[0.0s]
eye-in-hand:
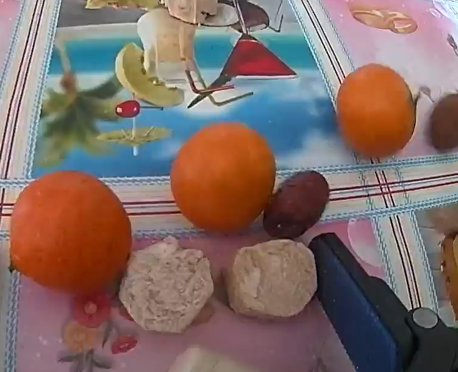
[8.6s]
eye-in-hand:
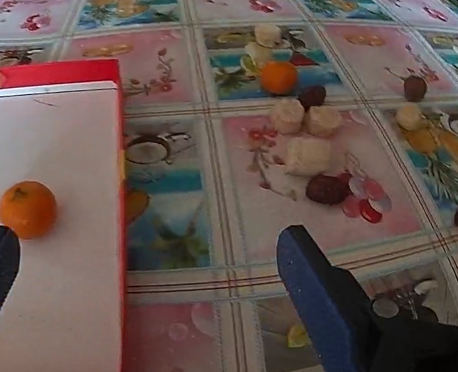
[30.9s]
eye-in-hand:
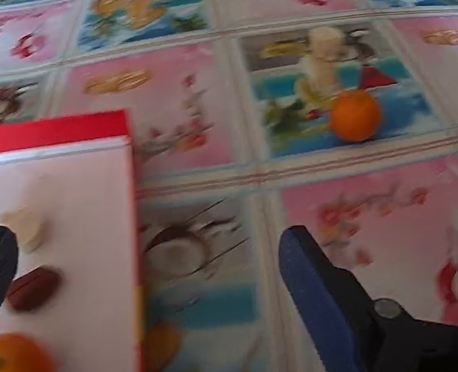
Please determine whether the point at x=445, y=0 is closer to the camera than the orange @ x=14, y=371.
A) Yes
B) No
B) No

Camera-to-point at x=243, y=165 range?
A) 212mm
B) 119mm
A) 212mm

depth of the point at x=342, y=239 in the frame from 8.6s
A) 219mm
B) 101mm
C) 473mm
A) 219mm

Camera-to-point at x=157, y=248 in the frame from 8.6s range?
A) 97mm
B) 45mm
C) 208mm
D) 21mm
C) 208mm

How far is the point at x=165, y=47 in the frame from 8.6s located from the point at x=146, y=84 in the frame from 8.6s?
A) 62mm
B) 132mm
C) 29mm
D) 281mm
A) 62mm

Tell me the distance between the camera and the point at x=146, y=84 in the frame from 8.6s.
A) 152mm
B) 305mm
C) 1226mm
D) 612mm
B) 305mm

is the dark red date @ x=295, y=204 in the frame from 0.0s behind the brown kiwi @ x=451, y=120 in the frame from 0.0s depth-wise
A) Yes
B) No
B) No

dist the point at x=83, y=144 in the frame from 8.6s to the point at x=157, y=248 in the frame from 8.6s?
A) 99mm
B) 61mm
A) 99mm

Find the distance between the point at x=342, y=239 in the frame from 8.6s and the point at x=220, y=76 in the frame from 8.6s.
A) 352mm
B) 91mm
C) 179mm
C) 179mm

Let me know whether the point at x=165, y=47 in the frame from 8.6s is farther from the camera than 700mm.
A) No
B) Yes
A) No

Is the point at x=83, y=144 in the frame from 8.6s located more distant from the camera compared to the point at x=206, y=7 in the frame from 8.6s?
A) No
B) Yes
A) No

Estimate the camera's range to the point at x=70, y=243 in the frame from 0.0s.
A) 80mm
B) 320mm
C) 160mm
A) 80mm

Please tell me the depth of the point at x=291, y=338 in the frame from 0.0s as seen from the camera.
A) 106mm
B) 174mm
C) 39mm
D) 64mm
A) 106mm

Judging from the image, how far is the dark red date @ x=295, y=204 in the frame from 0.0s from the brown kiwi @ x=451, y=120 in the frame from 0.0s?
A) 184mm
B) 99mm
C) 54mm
B) 99mm

